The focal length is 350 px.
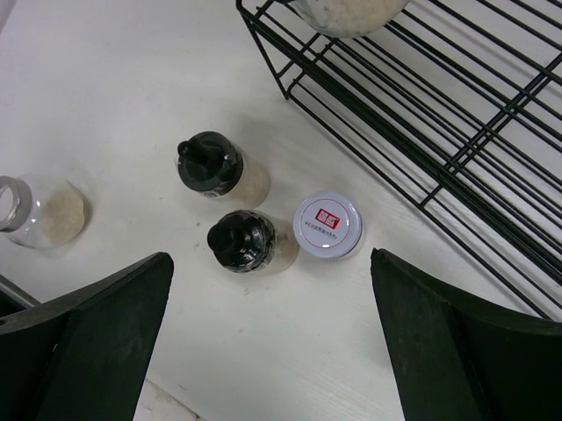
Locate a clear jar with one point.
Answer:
(39,210)

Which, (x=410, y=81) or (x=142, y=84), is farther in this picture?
(x=142, y=84)

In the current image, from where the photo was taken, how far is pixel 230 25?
1.591ft

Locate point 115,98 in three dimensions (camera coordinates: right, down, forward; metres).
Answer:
(-0.254, -0.174, 0.523)

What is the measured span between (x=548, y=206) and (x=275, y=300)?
0.30 m

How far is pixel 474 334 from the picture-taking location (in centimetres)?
6.9

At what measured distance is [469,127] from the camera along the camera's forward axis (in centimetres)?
37.4

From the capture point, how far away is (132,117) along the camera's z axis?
50.8 cm

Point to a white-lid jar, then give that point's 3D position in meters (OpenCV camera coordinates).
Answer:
(327,225), at (0.040, 0.011, 0.310)

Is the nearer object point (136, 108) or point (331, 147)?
point (331, 147)

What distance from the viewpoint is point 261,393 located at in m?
0.40

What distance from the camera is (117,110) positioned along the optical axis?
20.41 inches

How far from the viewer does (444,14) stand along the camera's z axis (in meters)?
0.40

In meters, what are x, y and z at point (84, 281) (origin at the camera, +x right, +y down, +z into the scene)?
(-0.281, 0.097, 0.488)

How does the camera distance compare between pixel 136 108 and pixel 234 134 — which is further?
pixel 136 108

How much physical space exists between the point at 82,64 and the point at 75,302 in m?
0.59

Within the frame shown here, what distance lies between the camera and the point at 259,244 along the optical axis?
31.1cm

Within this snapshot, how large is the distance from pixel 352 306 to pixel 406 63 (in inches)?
11.38

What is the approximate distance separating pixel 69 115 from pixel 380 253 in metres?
0.58
